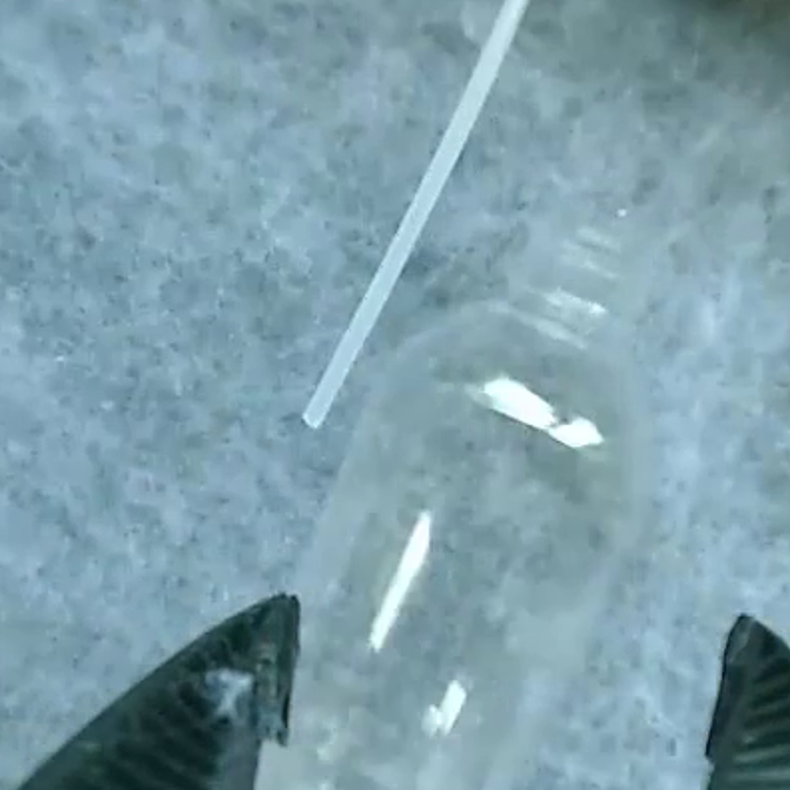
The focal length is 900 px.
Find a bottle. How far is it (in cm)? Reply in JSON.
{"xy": [477, 525], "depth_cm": 14.9}
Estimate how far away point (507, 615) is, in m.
0.152
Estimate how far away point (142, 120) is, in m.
0.145
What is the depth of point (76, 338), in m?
0.152
